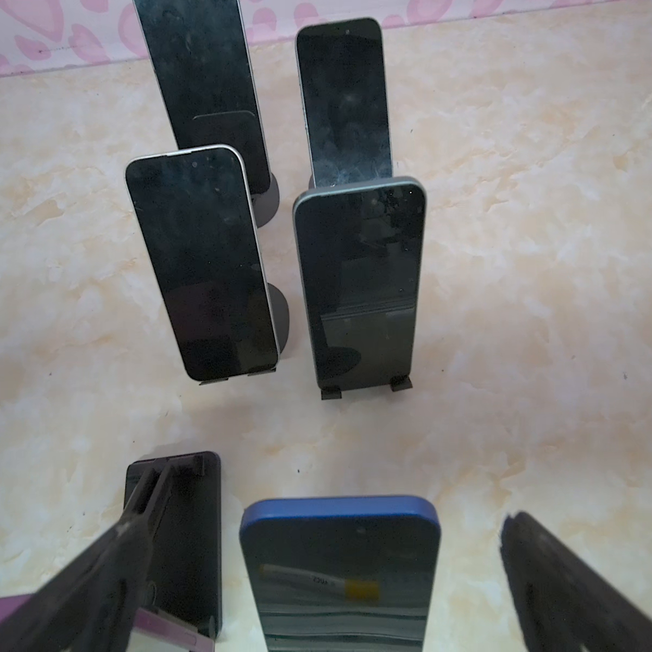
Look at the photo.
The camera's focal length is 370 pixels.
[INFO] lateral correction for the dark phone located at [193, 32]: left
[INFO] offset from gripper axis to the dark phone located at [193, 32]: 3.5 inches left; 5.7 inches up
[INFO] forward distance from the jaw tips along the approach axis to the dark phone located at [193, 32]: 10.2 inches
